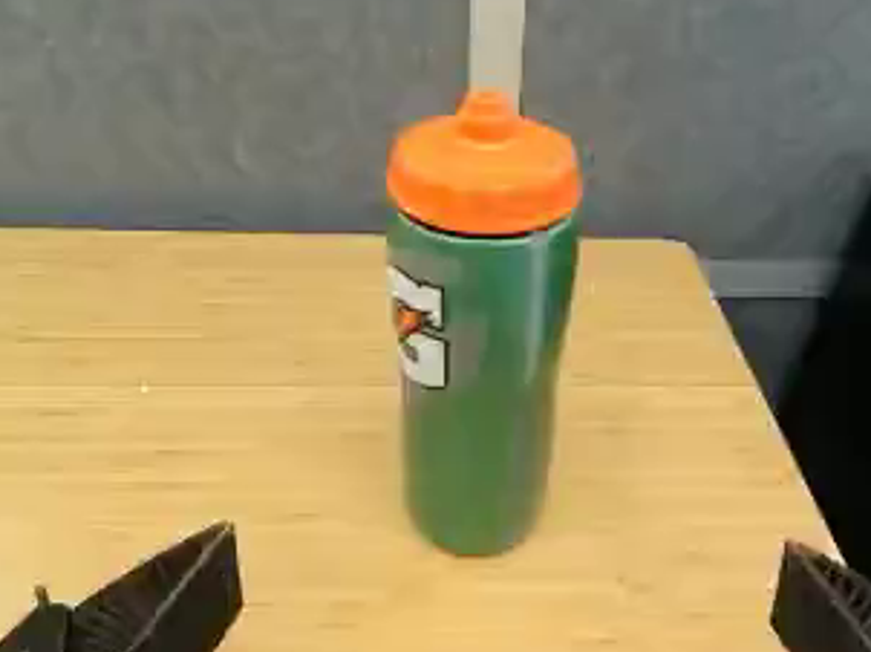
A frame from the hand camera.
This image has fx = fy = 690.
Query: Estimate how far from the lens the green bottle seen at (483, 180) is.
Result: Roughly 23.5 cm.
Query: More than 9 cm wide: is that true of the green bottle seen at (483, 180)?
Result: No.
